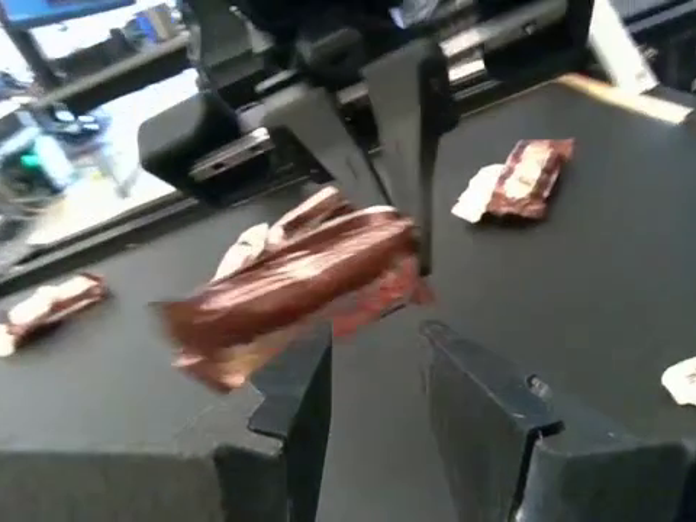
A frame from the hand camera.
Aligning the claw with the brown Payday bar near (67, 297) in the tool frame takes 27.1cm left and 12.7cm down.
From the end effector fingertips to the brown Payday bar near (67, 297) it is 43.4cm.
